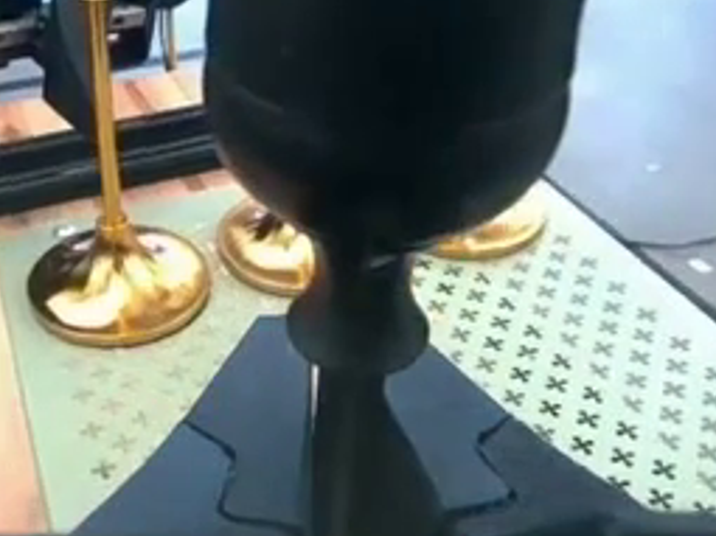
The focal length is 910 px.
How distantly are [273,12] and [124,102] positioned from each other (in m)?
0.72

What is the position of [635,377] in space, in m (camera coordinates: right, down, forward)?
(0.089, 0.035, 0.314)

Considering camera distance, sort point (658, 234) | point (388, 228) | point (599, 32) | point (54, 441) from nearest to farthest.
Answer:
point (388, 228), point (54, 441), point (658, 234), point (599, 32)

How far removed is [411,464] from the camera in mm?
72

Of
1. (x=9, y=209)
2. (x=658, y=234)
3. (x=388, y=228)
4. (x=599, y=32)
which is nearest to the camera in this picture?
(x=388, y=228)

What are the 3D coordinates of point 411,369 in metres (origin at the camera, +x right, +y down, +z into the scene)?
(0.005, 0.009, 0.087)

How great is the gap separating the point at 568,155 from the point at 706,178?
32.0 cm

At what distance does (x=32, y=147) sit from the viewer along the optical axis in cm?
65.5

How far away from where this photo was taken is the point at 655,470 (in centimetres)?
28.5

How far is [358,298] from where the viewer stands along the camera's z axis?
0.08 metres

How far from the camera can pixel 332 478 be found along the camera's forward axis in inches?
3.56

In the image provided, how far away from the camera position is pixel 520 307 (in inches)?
13.28

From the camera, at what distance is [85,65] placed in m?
0.37

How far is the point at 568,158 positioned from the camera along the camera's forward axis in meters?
2.37

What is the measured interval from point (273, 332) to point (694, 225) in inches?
86.15

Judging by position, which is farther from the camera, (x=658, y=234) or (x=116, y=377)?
(x=658, y=234)

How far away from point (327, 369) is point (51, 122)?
676 mm

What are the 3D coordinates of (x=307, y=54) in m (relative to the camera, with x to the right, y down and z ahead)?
(-0.004, -0.016, 0.067)

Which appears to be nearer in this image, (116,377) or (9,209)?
(116,377)

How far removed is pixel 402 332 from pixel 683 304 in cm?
27.7

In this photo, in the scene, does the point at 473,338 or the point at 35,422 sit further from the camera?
the point at 473,338

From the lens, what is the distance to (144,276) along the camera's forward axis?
31.8 centimetres

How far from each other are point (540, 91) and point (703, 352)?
27.1cm
